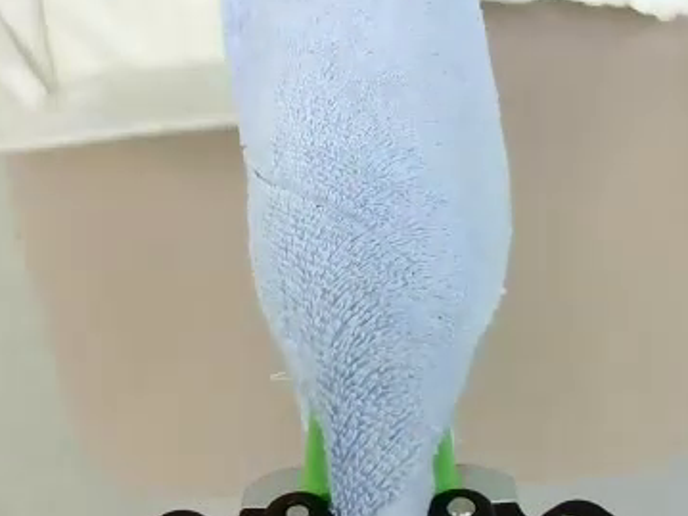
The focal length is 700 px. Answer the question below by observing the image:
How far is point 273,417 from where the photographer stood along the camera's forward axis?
61.0 cm

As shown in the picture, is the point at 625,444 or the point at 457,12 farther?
the point at 625,444

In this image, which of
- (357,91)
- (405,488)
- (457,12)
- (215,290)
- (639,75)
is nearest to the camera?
(405,488)

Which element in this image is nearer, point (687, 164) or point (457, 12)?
point (457, 12)

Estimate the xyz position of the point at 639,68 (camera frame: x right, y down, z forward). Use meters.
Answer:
(0.224, -0.144, 0.482)

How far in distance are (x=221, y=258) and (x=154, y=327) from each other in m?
0.09

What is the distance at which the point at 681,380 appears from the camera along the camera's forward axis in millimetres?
580

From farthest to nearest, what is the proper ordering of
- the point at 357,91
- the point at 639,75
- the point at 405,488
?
the point at 639,75 > the point at 357,91 > the point at 405,488

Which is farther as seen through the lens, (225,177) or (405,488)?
(225,177)

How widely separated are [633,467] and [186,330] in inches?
17.37

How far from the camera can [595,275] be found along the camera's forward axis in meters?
0.55

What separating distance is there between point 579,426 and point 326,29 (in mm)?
534

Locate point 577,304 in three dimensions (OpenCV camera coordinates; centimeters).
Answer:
(19.5, 3.9, 55.6)

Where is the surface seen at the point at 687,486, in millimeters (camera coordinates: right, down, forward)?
(967, 650, 1730)

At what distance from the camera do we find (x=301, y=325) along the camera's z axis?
14.0cm

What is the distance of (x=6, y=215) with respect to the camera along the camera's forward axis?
149.5cm

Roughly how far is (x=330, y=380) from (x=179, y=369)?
0.49m

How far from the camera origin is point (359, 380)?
5.13 inches

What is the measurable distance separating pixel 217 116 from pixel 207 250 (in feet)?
0.63

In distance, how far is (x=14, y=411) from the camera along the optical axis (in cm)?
170.7

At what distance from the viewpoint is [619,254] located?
21.18 inches

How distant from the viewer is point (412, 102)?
157 mm

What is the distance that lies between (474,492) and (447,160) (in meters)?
0.07
